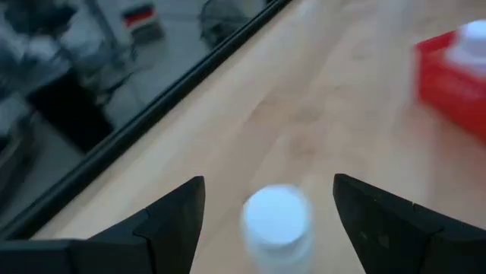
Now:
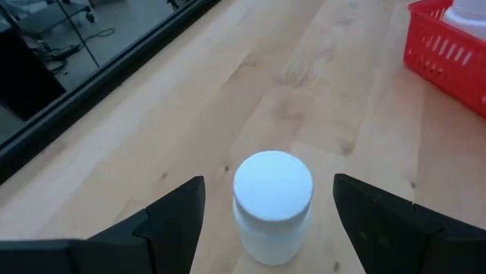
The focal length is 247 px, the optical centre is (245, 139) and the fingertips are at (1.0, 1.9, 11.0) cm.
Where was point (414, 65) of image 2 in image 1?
[424, 100]
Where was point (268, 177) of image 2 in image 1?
[272, 209]
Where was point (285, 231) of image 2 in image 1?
[289, 255]
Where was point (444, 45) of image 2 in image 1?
[449, 82]
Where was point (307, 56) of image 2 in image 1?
[323, 93]
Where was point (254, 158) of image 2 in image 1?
[263, 192]
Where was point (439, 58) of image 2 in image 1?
[445, 94]
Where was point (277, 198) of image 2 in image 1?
[280, 225]
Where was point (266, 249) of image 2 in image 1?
[278, 270]
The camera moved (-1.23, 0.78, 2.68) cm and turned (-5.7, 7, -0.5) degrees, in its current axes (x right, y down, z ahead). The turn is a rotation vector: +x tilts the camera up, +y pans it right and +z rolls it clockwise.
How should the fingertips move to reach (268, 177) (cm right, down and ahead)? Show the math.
In image 1: (272, 209)
Lens distortion: small
Without the rotation = (272, 209) rotated by (5.7, -7, 0.5) degrees = (241, 183)
Shift in x = 241 − 268 = -27 px
Pixels from centre = 241 − 245 = -4 px
Depth = (focal length × move right − pixels from centre × move ahead) ÷ shift = (247 × (-1.23) − (-4) × 2.68) ÷ (-27) = (-303.81 − (-10.72)) ÷ (-27) = -293.09 ÷ (-27) = 10.9 cm
Right of the camera = (x − centre x) × depth ÷ focal length = (268 − 245) × 10.9 ÷ 247 = 1.0 cm
Down from the camera = (y − centre y) × depth ÷ focal length = (177 − 139) × 10.9 ÷ 247 = 1.7 cm
From the fingertips = (right, down, depth) − fingertips = (1.0, 1.7, 10.9) − (1.0, 1.9, 11.0) = (0.0, -0.2, -0.1) cm
Between the fingers? yes
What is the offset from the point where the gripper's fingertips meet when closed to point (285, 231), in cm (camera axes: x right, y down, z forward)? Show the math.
In image 1: (289, 255)
Lens distortion: small
Without the rotation = (289, 255) rotated by (5.7, -7, 0.5) degrees = (256, 225)
Shift in x = 256 − 285 = -29 px
Pixels from centre = 256 − 245 = 11 px
Depth = (focal length × move right − pixels from centre × move ahead) ÷ shift = (247 × (-1.23) − 11 × 2.68) ÷ (-29) = (-303.81 − 29.48) ÷ (-29) = -333.29 ÷ (-29) = 11.5 cm
Right of the camera = (x − centre x) × depth ÷ focal length = (285 − 245) × 11.5 ÷ 247 = 1.9 cm
Down from the camera = (y − centre y) × depth ÷ focal length = (231 − 139) × 11.5 ÷ 247 = 4.3 cm
From the fingertips = (right, down, depth) − fingertips = (1.9, 4.3, 11.5) − (1.0, 1.9, 11.0) = (0.9, 2.4, 0.5) cm
Between the fingers? no
